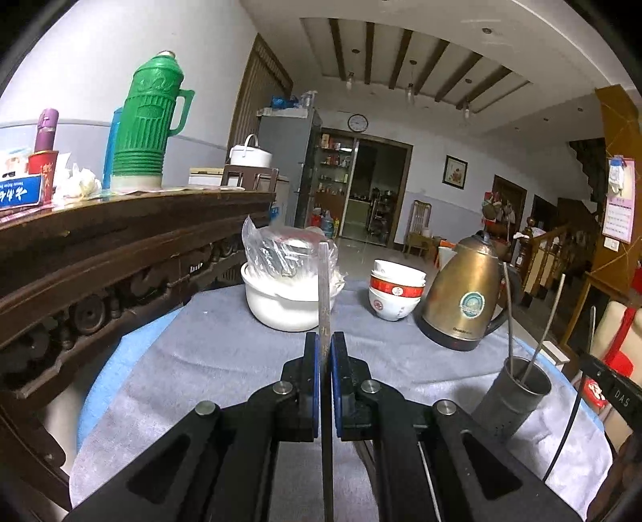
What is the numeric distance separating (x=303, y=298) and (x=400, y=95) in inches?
171.74

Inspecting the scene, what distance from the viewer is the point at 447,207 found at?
13.512 ft

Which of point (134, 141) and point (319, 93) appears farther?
point (319, 93)

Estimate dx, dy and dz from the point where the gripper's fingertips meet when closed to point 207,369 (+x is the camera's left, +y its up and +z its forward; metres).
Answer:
(0.145, -0.086, 0.148)

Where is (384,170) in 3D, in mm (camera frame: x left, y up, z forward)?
(-1251, 2040, 4387)

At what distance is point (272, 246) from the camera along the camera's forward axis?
0.36 m

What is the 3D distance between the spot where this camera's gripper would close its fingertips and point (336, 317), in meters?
0.36

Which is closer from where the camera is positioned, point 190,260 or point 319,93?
point 190,260

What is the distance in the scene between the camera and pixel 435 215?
13.790 ft

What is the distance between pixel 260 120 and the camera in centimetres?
250.8

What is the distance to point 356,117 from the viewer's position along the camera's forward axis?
3.85 meters

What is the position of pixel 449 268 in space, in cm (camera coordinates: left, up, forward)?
(-25.1, 1.4, 43.3)

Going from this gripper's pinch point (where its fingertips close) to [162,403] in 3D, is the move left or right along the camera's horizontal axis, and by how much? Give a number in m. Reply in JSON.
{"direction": "left", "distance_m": 0.173}

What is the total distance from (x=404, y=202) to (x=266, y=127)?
9.351ft

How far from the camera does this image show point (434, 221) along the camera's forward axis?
4.24 meters

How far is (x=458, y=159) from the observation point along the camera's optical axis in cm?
378.9

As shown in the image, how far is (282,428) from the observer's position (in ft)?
0.21

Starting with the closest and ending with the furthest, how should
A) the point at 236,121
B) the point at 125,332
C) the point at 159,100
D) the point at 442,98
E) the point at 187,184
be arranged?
the point at 125,332 → the point at 159,100 → the point at 187,184 → the point at 236,121 → the point at 442,98

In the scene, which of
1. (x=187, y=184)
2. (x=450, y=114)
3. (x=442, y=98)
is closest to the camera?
(x=187, y=184)

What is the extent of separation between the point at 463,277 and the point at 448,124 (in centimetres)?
477.2

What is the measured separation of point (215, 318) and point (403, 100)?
4.56 meters

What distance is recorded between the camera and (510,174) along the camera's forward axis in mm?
3616

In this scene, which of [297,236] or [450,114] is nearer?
[297,236]

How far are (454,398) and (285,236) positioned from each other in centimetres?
35.5

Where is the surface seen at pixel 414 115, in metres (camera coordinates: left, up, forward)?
(-1.744, 2.967, 3.636)

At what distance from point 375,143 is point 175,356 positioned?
482.8 cm

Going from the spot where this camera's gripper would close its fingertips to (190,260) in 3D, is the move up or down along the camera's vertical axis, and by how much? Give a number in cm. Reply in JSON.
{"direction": "up", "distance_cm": 6.5}
